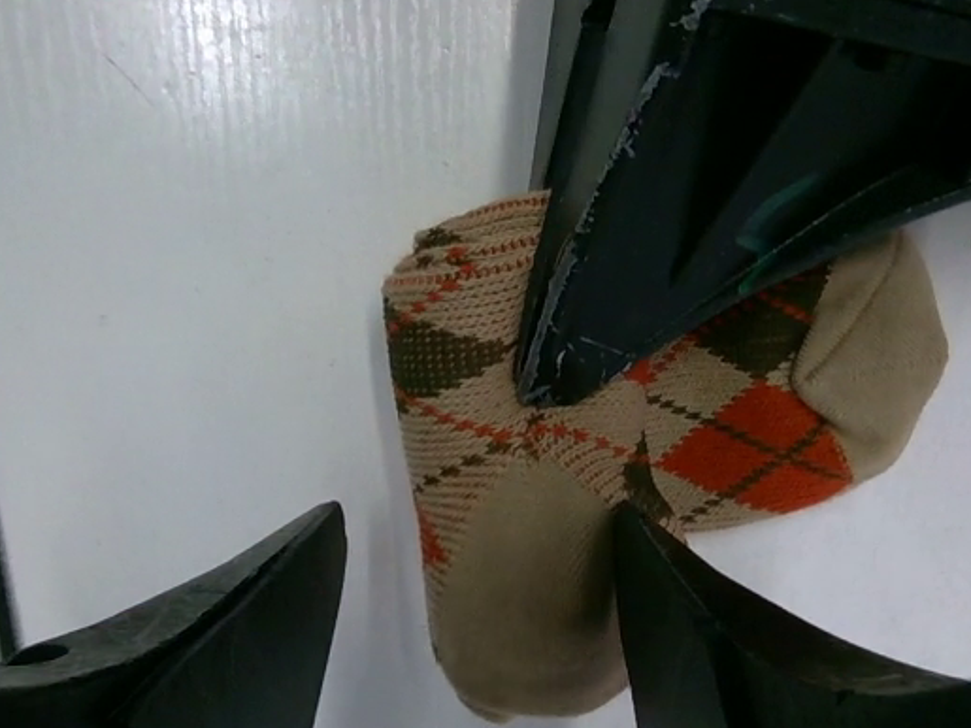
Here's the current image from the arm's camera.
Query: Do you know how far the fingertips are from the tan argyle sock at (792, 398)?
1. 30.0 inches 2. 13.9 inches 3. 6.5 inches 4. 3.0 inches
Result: 4.
